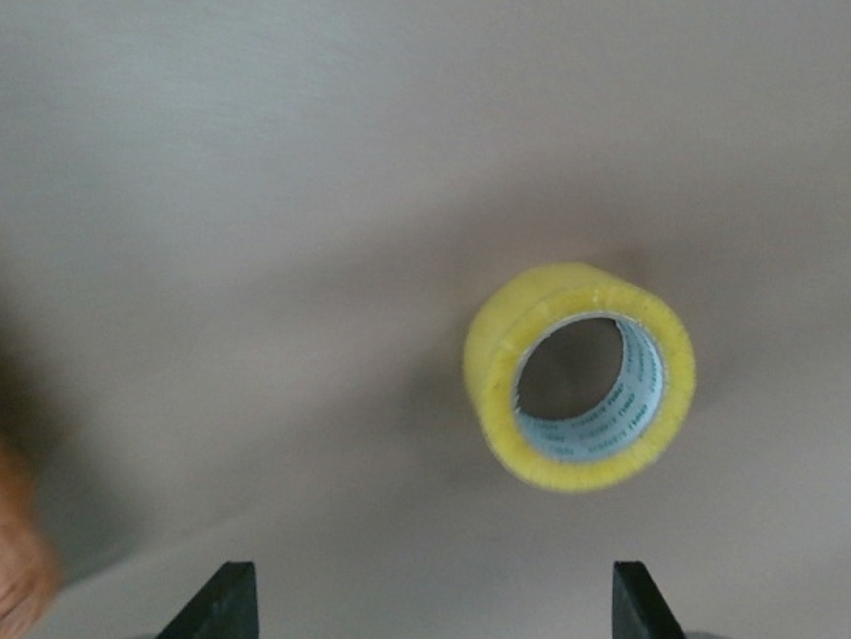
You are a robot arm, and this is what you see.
If the next step is backing off from the tape, which way, right or left in the camera image, should the gripper head?
Answer: left
If the camera pans right, will the tape drift toward the middle of the frame?
Answer: yes
